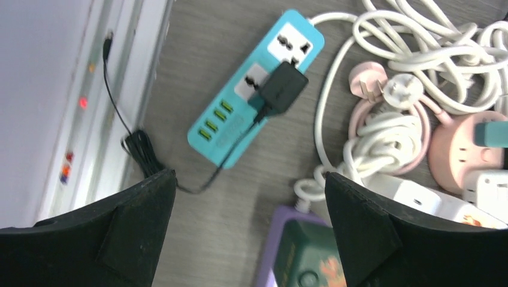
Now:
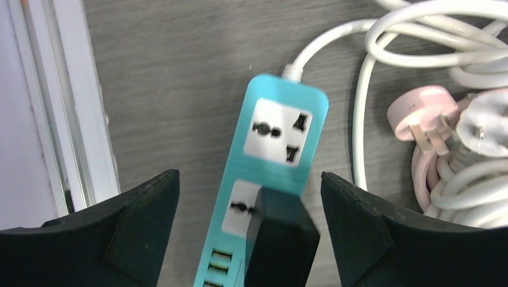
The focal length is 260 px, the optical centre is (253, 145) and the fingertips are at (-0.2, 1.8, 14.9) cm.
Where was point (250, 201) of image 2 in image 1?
[257, 80]
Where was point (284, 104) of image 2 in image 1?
[300, 32]
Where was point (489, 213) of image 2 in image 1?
[382, 132]
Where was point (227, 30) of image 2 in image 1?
out of view
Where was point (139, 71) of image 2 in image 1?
out of view
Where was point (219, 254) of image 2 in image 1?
[223, 106]
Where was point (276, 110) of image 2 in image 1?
[295, 34]
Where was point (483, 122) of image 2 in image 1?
[396, 87]
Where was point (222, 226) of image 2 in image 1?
[234, 88]
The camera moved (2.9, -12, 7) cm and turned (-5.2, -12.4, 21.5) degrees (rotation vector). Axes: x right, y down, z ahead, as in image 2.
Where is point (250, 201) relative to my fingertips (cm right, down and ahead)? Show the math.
In image 1: (257, 80)
Lens distortion: small
Without the rotation = (257, 80) rotated by (5.2, 12.4, -21.5) degrees = (284, 46)
Disparity in y = 46 − 201 = -155 px
Pixels from centre = 46 − 145 = -99 px
Depth = (focal length × move down − pixels from centre × move ahead) / disparity = (260 × (-12) − (-99) × 7) / (-155) = (-3120 − (-693)) / (-155) = -2427 / (-155) = 15.7 cm
Right of the camera = (x − centre x) × depth / focal length = (250 − 253) × 15.7 / 260 = -0.2 cm
Down from the camera = (y − centre y) × depth / focal length = (201 − 145) × 15.7 / 260 = 3.4 cm
Offset = (right, down, depth) − fingertips = (-0.2, 3.4, 15.7) − (-0.2, 1.8, 14.9) = (0.0, 1.6, 0.8) cm
Is that point where the fingertips would close? maybe
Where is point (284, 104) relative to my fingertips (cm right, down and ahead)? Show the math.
In image 1: (300, 32)
Lens distortion: small
Without the rotation = (300, 32) rotated by (5.2, 12.4, -21.5) degrees = (309, -25)
Disparity in y = -25 − 104 = -129 px
Pixels from centre = -25 − 145 = -170 px
Depth = (focal length × move down − pixels from centre × move ahead) / disparity = (260 × (-12) − (-170) × 7) / (-129) = (-3120 − (-1190)) / (-129) = -1930 / (-129) = 15.0 cm
Right of the camera = (x − centre x) × depth / focal length = (284 − 253) × 15.0 / 260 = 1.8 cm
Down from the camera = (y − centre y) × depth / focal length = (104 − 145) × 15.0 / 260 = -2.4 cm
Offset = (right, down, depth) − fingertips = (1.8, -2.4, 15.0) − (-0.2, 1.8, 14.9) = (2.0, -4.2, 0.1) cm
Is that point where the fingertips would close? no
